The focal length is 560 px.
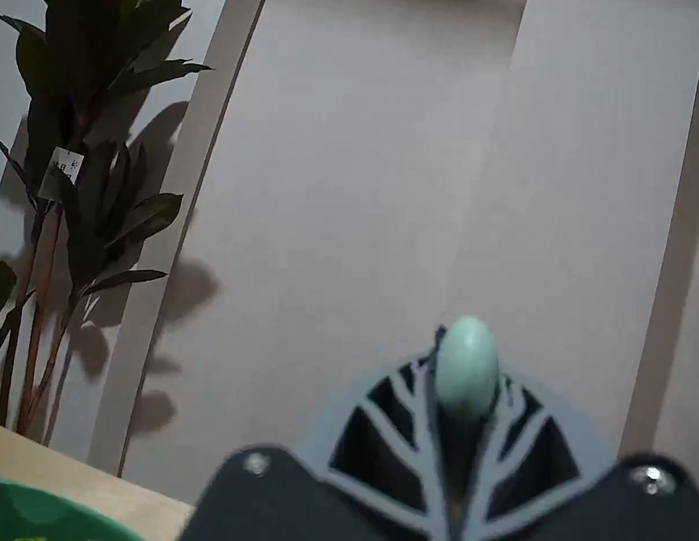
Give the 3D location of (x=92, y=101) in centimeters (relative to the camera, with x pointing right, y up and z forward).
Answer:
(-64.0, 40.2, 138.1)

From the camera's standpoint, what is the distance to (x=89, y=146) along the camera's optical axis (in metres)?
1.51

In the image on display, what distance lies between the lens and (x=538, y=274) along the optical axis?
1336 mm

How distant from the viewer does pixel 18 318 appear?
1.42m

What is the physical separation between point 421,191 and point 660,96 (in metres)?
0.70

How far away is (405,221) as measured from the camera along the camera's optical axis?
1583mm

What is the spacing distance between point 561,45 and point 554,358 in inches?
31.89

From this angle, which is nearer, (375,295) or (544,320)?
(544,320)

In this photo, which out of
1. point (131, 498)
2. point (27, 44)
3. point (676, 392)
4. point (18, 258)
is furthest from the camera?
point (18, 258)

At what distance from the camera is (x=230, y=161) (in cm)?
168.7

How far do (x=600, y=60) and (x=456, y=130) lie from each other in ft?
1.47

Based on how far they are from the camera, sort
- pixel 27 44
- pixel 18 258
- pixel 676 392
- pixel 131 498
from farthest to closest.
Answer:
pixel 18 258 → pixel 676 392 → pixel 27 44 → pixel 131 498

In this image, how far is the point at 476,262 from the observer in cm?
136.5

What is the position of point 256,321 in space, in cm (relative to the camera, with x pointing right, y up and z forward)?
(-26.8, -14.8, 165.8)

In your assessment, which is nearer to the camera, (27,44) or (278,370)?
(27,44)

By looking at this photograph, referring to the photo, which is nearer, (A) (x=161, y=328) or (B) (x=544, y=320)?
(B) (x=544, y=320)

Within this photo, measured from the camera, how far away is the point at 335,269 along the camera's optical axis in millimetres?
1618

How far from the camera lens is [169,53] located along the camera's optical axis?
1.51 metres

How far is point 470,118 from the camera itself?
155.6 centimetres

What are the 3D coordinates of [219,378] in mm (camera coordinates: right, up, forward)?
(-372, -310, 1673)

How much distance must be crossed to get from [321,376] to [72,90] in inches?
38.16

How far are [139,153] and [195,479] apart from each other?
3.029 ft

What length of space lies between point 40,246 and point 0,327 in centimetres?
23.0
